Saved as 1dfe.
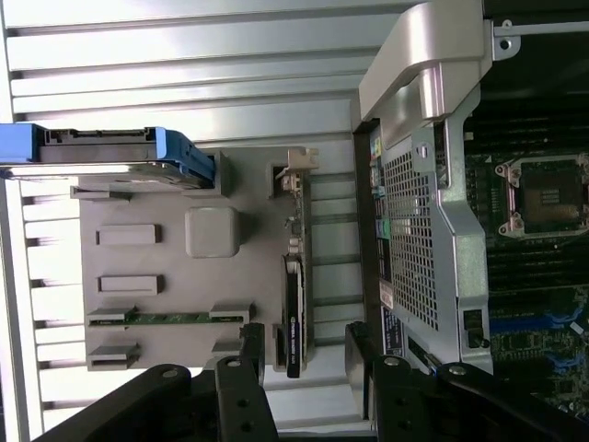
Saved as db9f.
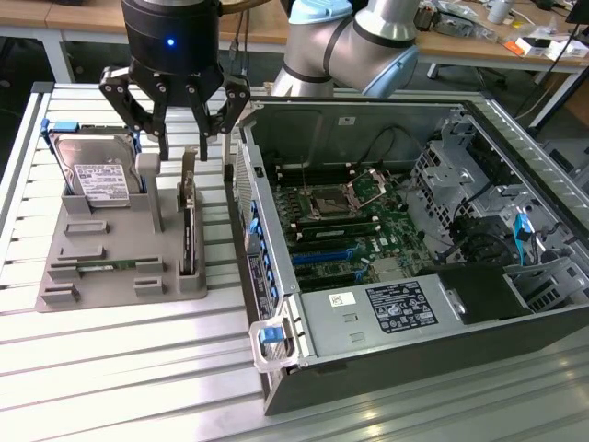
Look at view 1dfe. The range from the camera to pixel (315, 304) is 0.353 meters.
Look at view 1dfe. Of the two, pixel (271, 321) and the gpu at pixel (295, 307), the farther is pixel (271, 321).
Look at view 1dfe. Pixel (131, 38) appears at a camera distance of 0.347 meters.
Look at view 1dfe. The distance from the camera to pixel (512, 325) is 0.335 meters.
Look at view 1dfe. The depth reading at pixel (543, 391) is 0.338 meters.
